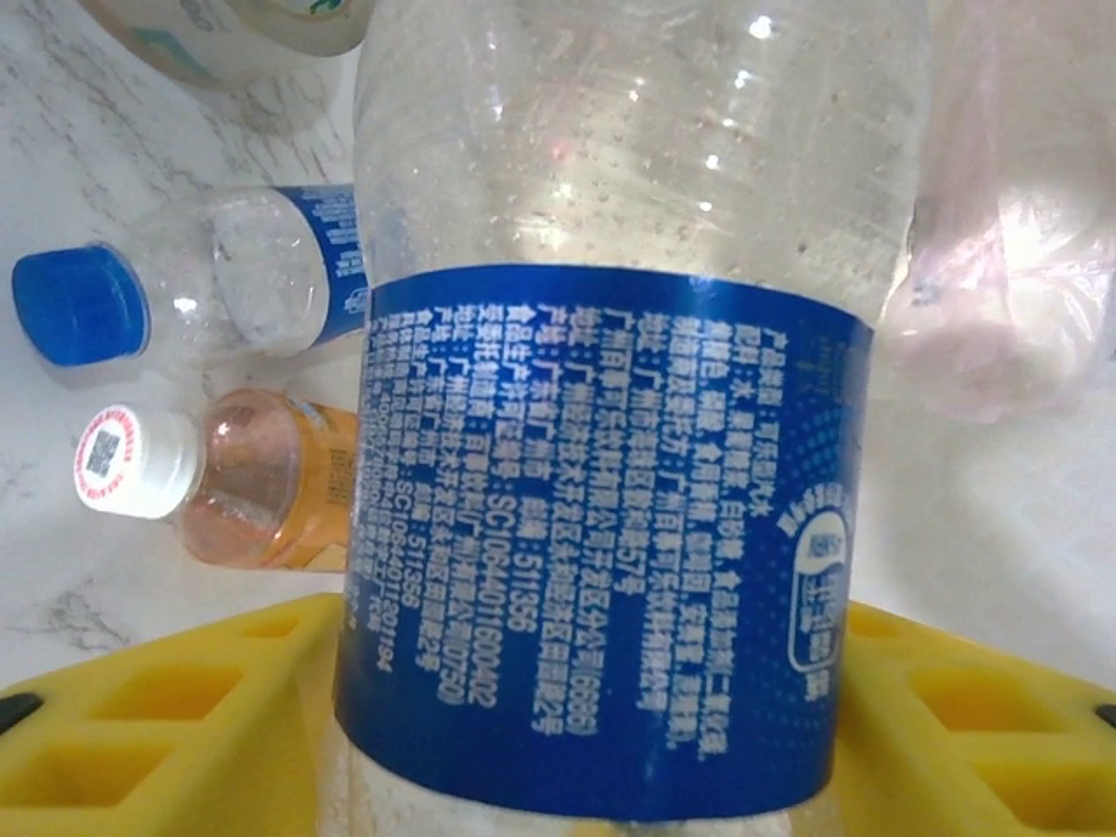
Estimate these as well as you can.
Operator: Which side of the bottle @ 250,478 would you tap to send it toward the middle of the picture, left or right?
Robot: Left
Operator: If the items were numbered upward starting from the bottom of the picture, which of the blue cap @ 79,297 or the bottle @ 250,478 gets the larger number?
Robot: The blue cap
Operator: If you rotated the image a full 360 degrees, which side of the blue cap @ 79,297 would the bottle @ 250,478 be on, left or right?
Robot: Right
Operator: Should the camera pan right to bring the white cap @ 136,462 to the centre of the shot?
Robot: No
